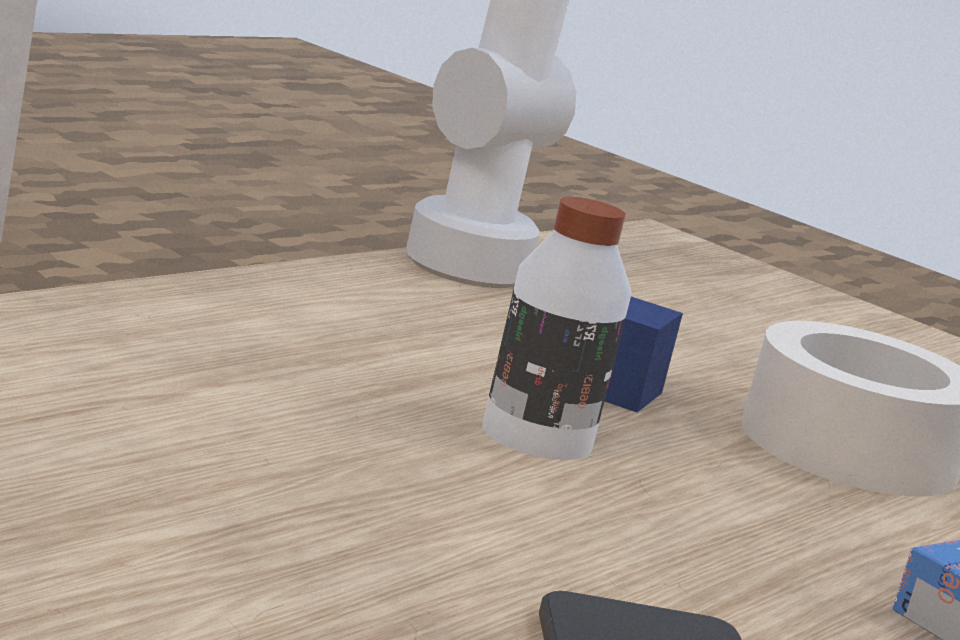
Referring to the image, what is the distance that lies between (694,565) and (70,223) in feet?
11.656

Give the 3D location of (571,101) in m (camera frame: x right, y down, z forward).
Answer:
(0.053, -0.126, 1.092)

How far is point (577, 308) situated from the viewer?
32.52 inches

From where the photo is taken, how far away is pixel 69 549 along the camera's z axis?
65.9 cm

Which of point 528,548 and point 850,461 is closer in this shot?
point 528,548

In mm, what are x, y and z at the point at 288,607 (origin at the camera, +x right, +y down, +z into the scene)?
(-66, 99, 653)

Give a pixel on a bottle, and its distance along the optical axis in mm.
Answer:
(561, 336), 830 mm

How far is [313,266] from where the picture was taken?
1.055 m

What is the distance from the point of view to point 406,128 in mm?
5932

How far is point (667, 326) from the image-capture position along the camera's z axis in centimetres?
93.8

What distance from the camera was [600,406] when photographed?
85.5cm

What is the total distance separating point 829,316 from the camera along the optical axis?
1.200 m

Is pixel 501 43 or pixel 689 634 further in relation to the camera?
pixel 501 43

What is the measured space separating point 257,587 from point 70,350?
226 millimetres

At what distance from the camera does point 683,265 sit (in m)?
1.244

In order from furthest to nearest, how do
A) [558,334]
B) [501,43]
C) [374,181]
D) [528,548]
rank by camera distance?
[374,181] → [501,43] → [558,334] → [528,548]

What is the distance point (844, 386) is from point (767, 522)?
95mm

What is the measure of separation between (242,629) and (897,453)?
1.264 feet
